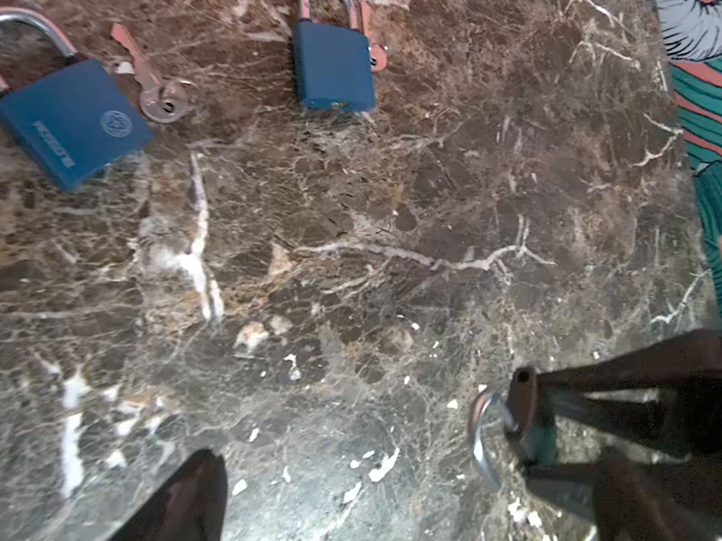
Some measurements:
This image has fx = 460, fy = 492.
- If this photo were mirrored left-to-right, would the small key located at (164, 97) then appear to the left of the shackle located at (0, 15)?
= yes
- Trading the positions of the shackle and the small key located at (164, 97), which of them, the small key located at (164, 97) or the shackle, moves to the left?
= the small key
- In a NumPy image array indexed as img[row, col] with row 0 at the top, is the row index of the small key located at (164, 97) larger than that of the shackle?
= yes
